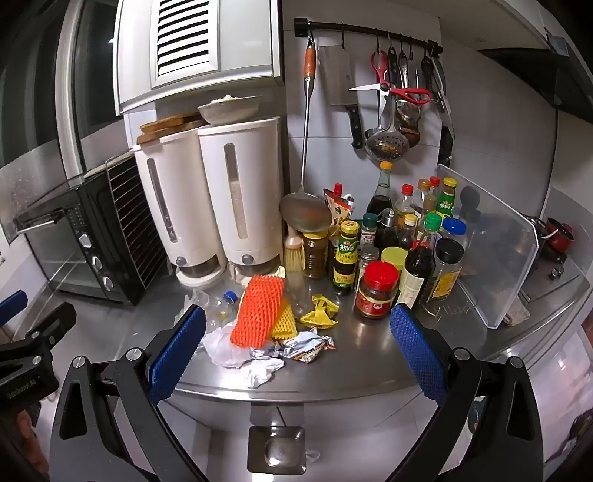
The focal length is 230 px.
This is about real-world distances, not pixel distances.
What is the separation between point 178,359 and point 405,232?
55.5 cm

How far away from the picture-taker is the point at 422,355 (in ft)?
0.23

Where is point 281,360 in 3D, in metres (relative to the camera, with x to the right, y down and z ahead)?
(-0.027, 0.215, 0.381)

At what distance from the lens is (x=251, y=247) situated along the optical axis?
0.50m

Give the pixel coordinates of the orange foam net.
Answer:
[257,311]

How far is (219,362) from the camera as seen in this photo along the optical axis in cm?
34.8

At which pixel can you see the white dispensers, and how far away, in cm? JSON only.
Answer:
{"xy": [237, 196], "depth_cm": 43.1}

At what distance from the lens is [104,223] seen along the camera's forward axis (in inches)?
15.40

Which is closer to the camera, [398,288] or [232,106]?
[232,106]

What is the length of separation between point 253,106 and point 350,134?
0.27 meters

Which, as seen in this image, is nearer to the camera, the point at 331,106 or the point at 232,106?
the point at 232,106

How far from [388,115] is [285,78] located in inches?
10.23

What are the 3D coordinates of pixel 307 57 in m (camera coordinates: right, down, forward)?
(0.025, -0.405, 0.378)

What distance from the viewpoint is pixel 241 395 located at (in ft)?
1.08

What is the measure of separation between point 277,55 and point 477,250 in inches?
25.79

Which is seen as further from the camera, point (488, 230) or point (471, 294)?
point (471, 294)

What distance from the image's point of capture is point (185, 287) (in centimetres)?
56.5

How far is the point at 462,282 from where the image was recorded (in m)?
0.51

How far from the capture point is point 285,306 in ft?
1.38
